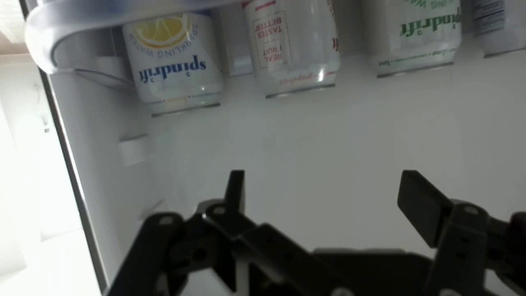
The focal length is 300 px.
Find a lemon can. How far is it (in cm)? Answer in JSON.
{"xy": [175, 61], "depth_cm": 20.3}
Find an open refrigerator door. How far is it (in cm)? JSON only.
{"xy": [308, 135], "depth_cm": 28.3}
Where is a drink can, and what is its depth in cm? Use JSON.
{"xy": [294, 47], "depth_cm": 19.8}
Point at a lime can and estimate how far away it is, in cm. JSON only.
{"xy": [415, 37], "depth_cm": 21.1}
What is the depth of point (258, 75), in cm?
21.4
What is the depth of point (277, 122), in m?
0.28
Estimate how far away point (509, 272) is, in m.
0.11
